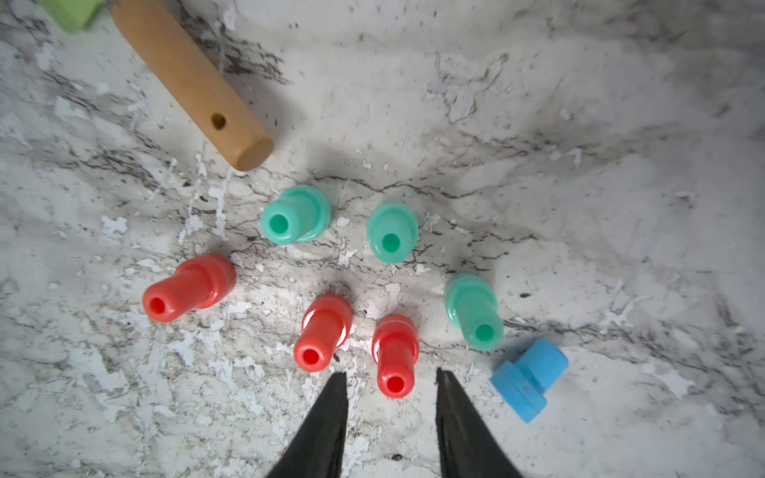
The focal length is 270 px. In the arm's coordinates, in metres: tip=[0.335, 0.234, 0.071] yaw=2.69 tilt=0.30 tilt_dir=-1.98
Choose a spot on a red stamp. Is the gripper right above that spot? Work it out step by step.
Red stamp: at (395, 355)
Going straight down, the gripper lands at: (387, 316)
Error right in the picture: about 0.004 m
Error up in the picture: about -0.009 m
Picture right, in the arm's axes = (cos(yaw), sin(yaw)) = (cos(2.69), sin(2.69)) = (-0.900, 0.436)
Picture up, in the arm's axes = (-sin(yaw), cos(yaw)) = (-0.436, -0.900)
Move = error right * picture right + error up * picture up = 0.004 * (-0.900, 0.436) + (-0.009) * (-0.436, -0.900) = (0.000, 0.010) m
Target = tip + move = (0.335, 0.234) + (0.000, 0.010) = (0.335, 0.244) m
Distance to move = sqrt(0.000^2 + 0.010^2) = 0.010 m
Lined up (within 0.02 m)? 0.010 < 0.02, so yes
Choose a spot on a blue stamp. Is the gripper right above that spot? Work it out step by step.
Blue stamp: at (530, 379)
Going straight down, the gripper lands at: (387, 316)
Error right in the picture: about 0.076 m
Error up in the picture: about -0.026 m
Picture right, in the arm's axes = (cos(yaw), sin(yaw)) = (cos(2.69), sin(2.69)) = (-0.900, 0.436)
Picture up, in the arm's axes = (-sin(yaw), cos(yaw)) = (-0.436, -0.900)
Move = error right * picture right + error up * picture up = 0.076 * (-0.900, 0.436) + (-0.026) * (-0.436, -0.900) = (-0.057, 0.057) m
Target = tip + move = (0.335, 0.234) + (-0.057, 0.057) = (0.278, 0.291) m
Distance to move = sqrt((-0.057)^2 + 0.057^2) = 0.081 m
Lined up (within 0.02 m)? 0.081 >= 0.02, so no
